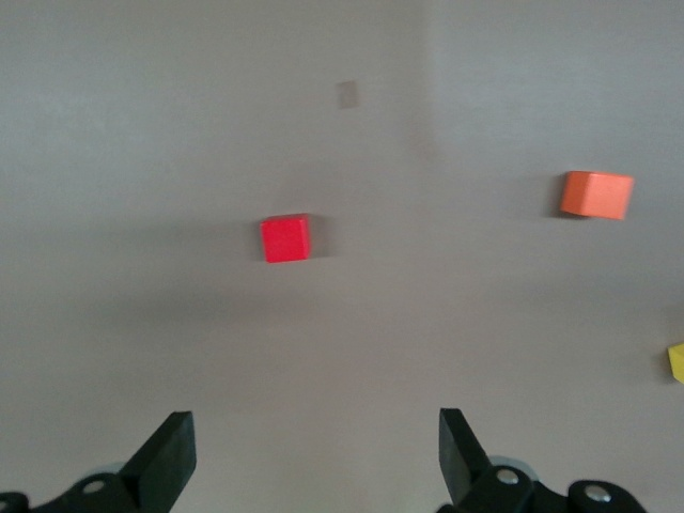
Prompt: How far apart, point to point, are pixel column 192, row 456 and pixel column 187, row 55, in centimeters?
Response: 45.9 cm

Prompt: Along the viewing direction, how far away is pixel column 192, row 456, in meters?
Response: 0.153 m

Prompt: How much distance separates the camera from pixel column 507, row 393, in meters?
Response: 0.577 m

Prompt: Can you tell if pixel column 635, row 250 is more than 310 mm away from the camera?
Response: yes

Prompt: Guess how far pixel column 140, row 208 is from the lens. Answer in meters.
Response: 0.511 m

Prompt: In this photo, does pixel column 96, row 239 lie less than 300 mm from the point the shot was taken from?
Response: no

